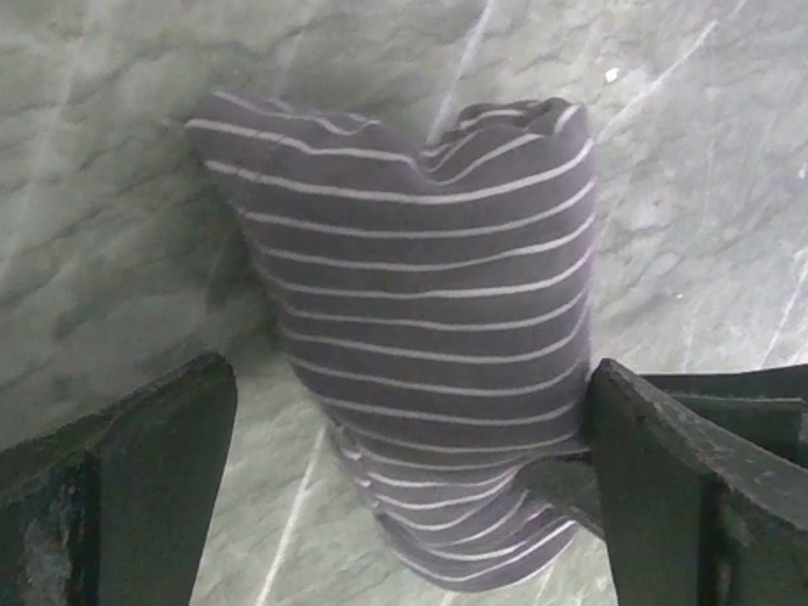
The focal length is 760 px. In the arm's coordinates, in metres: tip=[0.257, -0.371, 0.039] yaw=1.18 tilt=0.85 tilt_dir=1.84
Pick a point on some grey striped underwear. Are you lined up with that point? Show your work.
Grey striped underwear: pixel (419, 243)
Spot straight below the gripper: (405, 367)
Error right in the picture ≈ -0.005 m
Error up in the picture ≈ 0.031 m
Picture right, in the arm's axes = (cos(yaw), sin(yaw)) = (cos(1.18), sin(1.18)) = (0.381, 0.925)
Picture up, in the arm's axes = (-sin(yaw), cos(yaw)) = (-0.925, 0.381)
Move = error right × picture right + error up × picture up = -0.005 × (0.381, 0.925) + 0.031 × (-0.925, 0.381) = (-0.031, 0.007) m
Target = tip + move = (0.257, -0.371) + (-0.031, 0.007) = (0.226, -0.364) m
Length of the move = √((-0.031)² + 0.007²) = 0.032 m
Lined up (within 0.02 m)? 0.032 ≥ 0.02, so no
